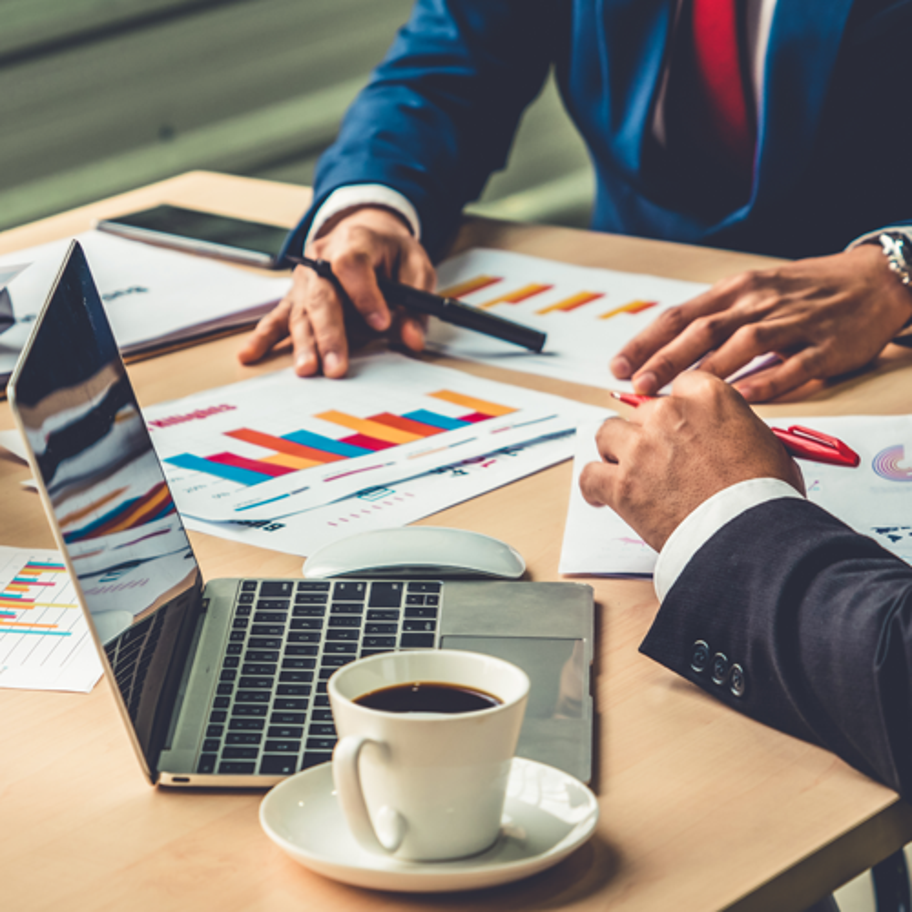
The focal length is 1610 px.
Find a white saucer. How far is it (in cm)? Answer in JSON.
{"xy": [515, 856], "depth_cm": 60.7}
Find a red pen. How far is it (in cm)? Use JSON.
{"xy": [788, 438], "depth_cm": 82.8}
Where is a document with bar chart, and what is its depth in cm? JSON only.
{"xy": [338, 433], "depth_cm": 92.5}
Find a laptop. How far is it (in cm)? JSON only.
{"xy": [245, 632], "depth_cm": 72.9}
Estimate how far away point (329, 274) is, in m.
1.077
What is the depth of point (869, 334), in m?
0.979
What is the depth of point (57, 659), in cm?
73.9
